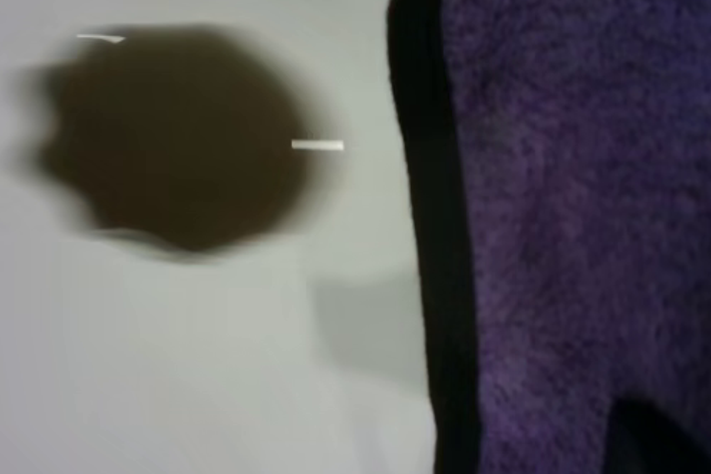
Q1. 3 centimetres of clearance, enough for the stain? Reply YES or NO.
A1. NO.

Q2. Camera distance of the rag? In centimetres, please. Answer in a sentence.
A2. The rag lies at roughly 10.9 centimetres from the camera.

